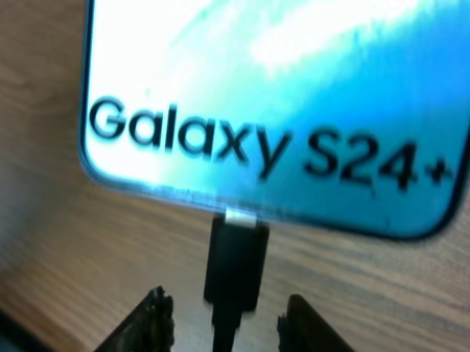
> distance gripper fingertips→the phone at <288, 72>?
66 mm
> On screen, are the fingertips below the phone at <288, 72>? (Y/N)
Y
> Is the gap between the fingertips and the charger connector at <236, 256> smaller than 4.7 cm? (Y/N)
Y
